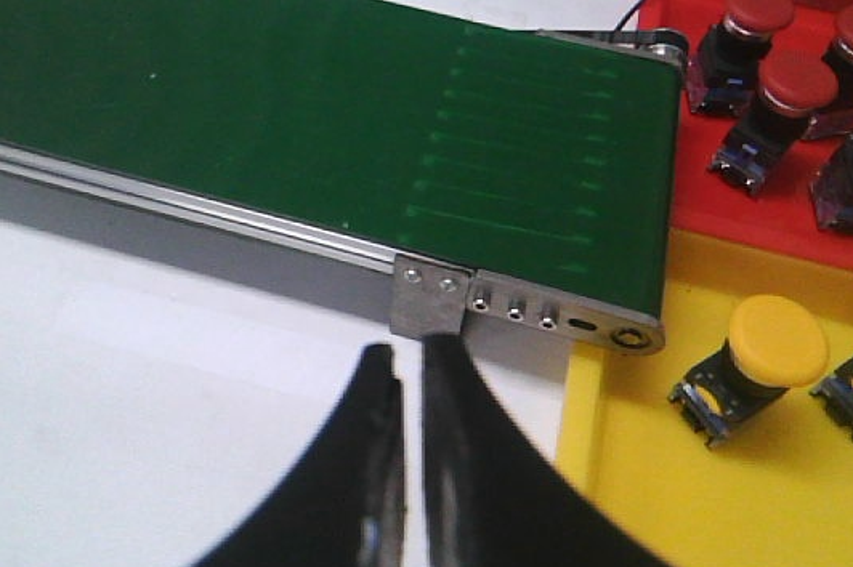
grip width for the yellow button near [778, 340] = 36 mm
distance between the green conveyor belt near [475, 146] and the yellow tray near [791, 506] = 206 mm
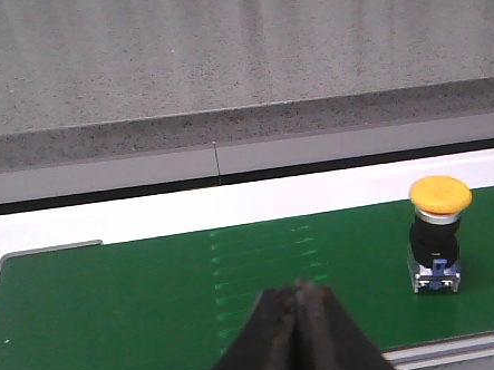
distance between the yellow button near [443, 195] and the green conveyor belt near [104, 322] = 238 mm
